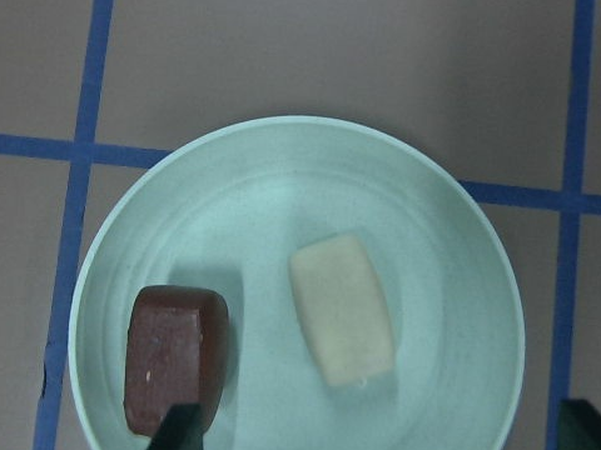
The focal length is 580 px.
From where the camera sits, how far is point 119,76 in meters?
0.287

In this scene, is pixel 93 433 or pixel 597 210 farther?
pixel 597 210

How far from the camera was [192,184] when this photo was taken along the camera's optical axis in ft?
0.887

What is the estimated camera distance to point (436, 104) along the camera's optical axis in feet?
0.923

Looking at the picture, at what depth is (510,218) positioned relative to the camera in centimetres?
27.9

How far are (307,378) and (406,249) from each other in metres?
0.077

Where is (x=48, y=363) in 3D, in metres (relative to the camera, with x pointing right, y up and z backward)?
(-0.120, -0.066, -0.285)

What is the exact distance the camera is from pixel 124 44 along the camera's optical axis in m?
0.287

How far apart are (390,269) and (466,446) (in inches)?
3.38

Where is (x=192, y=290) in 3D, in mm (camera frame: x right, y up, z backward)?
(-45, -28, -247)

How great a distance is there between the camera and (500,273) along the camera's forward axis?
25.4 centimetres

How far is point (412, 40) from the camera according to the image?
283 mm

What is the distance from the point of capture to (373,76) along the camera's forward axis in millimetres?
283

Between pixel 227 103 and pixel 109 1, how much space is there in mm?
78

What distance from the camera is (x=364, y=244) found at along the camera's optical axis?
0.276 meters

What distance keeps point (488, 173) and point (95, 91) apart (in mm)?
197

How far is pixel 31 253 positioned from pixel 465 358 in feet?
0.694

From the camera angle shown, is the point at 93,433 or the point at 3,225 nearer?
the point at 93,433

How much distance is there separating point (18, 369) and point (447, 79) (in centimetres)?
25.0

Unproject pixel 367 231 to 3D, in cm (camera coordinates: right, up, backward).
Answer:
(3.2, -0.3, -27.7)
